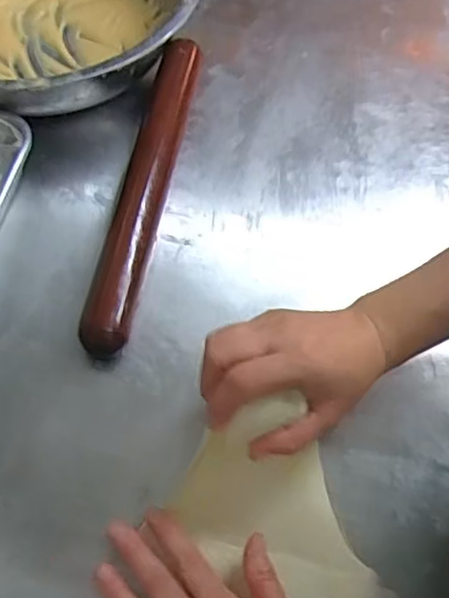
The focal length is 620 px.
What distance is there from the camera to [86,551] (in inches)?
16.98

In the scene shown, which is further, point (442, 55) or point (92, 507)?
point (442, 55)

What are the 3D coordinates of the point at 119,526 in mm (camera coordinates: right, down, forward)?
(-71, 154, 426)

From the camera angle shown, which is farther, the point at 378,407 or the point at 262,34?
the point at 262,34

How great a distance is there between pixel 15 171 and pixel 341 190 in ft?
0.948

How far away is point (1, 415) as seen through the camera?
466mm

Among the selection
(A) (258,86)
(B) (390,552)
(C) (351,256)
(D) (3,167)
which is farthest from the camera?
(A) (258,86)

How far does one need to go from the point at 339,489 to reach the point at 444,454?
8.4 cm

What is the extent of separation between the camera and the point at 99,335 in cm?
46.7

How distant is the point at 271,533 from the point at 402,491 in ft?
0.322

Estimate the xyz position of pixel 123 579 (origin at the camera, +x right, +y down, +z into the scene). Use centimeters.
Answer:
(-6.5, 18.0, 40.5)

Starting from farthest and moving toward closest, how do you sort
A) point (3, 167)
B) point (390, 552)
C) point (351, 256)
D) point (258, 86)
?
point (258, 86)
point (351, 256)
point (3, 167)
point (390, 552)

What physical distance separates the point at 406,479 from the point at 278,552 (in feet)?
0.346

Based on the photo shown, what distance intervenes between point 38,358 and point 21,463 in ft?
0.266

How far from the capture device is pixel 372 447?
1.500 ft

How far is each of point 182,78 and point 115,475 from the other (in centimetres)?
35.7

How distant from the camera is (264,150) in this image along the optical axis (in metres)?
0.595

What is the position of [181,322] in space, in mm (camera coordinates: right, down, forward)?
(-35, 19, 515)

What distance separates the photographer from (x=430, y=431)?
0.466 metres

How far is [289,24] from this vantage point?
2.190 feet

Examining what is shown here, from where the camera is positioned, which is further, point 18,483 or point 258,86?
point 258,86

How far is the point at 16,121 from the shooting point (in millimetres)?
532

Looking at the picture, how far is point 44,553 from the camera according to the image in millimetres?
428
